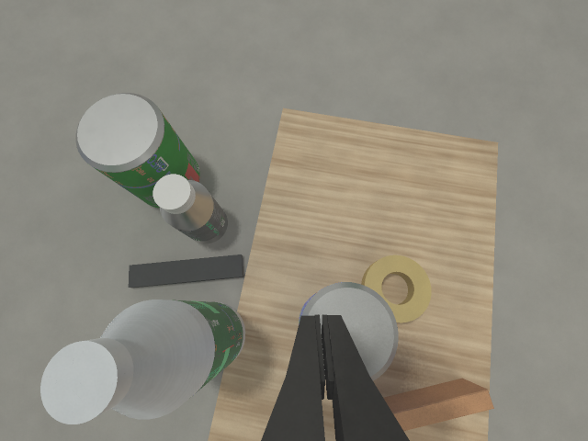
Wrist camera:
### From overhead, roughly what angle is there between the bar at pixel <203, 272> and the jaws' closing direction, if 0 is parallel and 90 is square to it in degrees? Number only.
5

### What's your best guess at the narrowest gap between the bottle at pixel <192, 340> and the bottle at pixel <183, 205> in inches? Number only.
2.5

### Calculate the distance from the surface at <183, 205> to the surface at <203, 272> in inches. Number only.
4.1

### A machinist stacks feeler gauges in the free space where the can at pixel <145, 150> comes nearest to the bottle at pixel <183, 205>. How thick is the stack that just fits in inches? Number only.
0.4

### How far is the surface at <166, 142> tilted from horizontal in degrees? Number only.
90

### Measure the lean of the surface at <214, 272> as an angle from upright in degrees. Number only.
90

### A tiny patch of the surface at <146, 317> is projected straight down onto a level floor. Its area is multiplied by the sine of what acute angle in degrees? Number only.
25

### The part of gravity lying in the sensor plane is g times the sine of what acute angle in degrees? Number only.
15

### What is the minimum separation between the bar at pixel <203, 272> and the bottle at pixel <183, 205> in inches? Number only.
0.7

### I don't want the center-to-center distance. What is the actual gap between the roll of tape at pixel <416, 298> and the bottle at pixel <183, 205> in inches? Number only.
6.1

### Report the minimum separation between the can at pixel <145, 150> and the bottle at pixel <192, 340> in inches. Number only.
4.4

